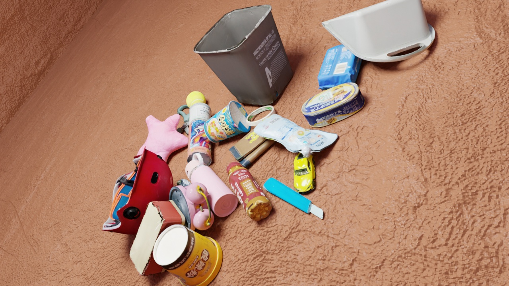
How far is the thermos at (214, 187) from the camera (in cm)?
93.2
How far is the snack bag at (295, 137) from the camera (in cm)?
88.7
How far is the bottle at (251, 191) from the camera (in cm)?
86.8
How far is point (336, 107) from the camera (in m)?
0.865
